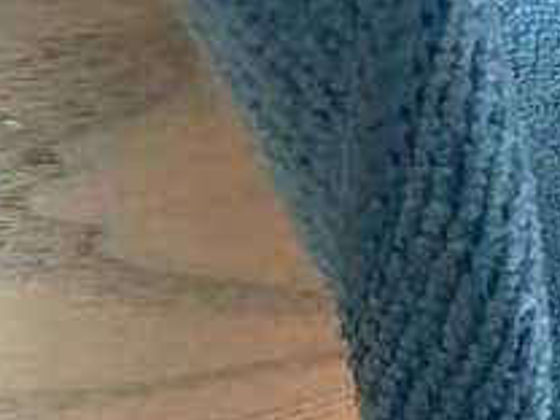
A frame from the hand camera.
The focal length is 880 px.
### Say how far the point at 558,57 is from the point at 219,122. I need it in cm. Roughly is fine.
5 cm

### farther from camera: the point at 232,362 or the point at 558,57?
the point at 232,362

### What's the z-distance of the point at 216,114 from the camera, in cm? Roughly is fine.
13 cm

